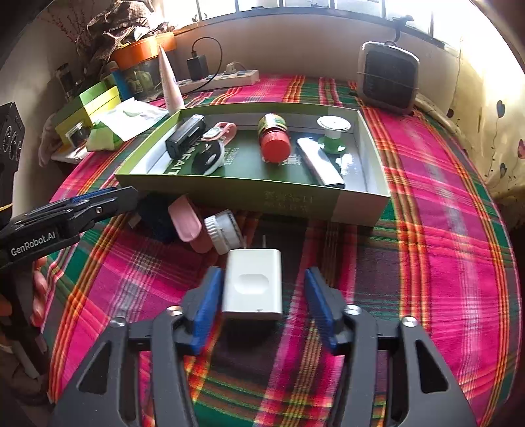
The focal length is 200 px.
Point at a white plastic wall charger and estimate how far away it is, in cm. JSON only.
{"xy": [252, 279], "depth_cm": 10.8}
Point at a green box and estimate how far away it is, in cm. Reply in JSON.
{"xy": [261, 187], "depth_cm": 13.4}
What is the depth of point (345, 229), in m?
0.14
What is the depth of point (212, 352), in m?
0.10
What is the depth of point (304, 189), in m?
0.13
